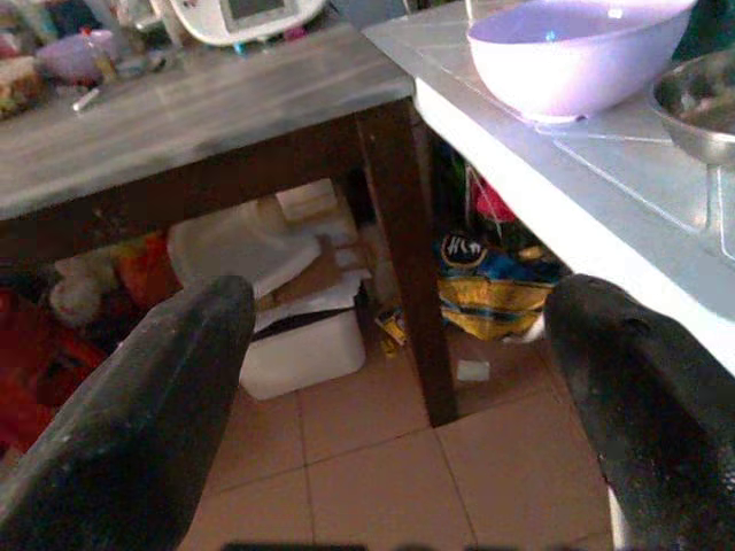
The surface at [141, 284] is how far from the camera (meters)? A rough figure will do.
1.09m
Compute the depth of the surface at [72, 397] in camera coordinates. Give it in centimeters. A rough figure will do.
6cm
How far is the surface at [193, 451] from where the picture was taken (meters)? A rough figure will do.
0.07m
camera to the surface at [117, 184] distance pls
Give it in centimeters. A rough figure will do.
48cm
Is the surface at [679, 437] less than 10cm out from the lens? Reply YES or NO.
YES
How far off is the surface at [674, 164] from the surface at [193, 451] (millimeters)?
289mm
